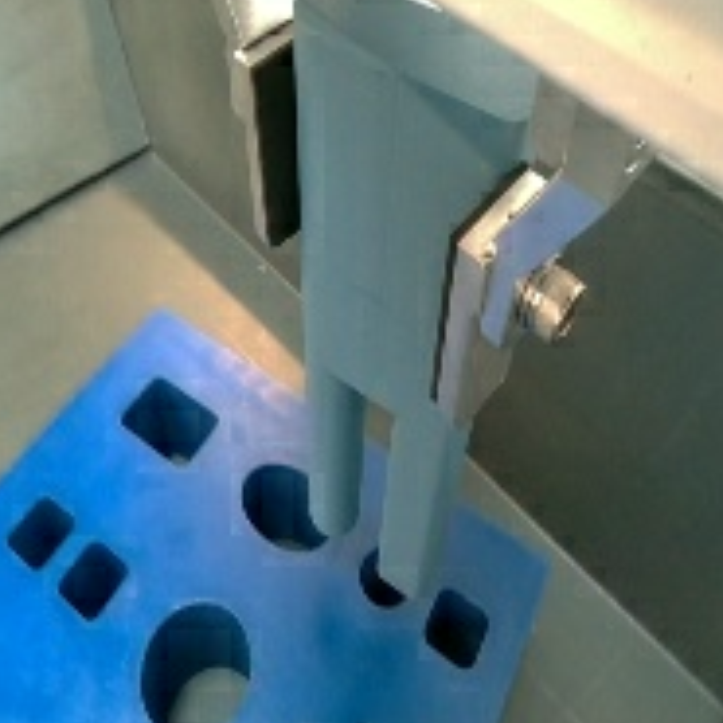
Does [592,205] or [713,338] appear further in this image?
[713,338]

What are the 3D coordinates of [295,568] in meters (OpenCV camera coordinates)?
(-0.028, 0.067, 0.257)

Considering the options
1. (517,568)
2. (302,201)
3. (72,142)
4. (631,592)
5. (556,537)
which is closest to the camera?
(302,201)

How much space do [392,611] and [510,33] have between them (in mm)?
203

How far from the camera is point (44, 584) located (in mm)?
248

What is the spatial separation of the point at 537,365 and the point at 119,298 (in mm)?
275

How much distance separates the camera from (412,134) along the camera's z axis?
128 mm

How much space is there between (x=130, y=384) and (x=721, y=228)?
0.271 m

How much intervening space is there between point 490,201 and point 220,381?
0.712 ft

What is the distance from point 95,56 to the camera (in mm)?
487

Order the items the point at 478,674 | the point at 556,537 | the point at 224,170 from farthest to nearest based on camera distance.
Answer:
1. the point at 224,170
2. the point at 556,537
3. the point at 478,674

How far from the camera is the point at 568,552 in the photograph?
12.71 inches

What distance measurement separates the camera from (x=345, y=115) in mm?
136

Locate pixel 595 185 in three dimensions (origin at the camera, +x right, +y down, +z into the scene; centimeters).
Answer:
(3.6, -2.0, 9.6)

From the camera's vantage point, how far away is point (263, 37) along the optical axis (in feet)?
0.443

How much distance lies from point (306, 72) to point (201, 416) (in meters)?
0.197

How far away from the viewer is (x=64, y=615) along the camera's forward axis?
24.1 cm

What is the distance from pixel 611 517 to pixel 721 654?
0.065 m

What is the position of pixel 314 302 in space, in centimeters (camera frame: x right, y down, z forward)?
(-1.3, -1.2, 17.3)

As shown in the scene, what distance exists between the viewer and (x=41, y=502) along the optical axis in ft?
0.884

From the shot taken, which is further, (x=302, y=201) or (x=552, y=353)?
(x=552, y=353)

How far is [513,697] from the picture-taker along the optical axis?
28.1 centimetres

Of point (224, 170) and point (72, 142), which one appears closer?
point (224, 170)
